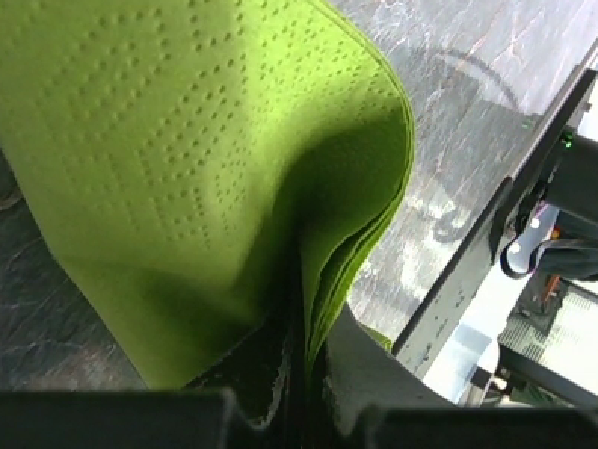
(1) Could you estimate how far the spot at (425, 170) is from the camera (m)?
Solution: about 0.234 m
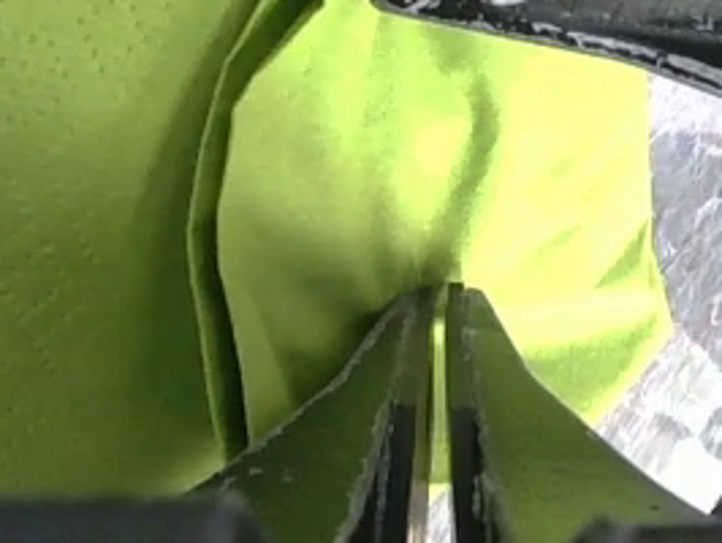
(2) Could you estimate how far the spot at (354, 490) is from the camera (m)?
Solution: about 0.082 m
